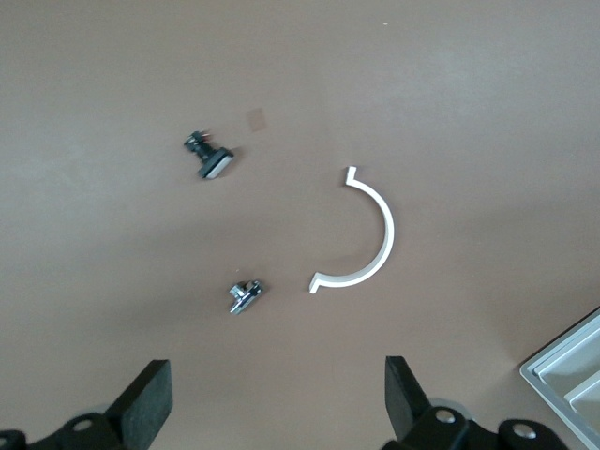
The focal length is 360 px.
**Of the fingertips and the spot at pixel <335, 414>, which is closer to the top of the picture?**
The fingertips

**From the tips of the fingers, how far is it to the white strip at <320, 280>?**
Approx. 37.4 cm

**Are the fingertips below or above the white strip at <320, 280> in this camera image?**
Below

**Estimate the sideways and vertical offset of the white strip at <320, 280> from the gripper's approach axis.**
3.5 cm right; 4.6 cm down

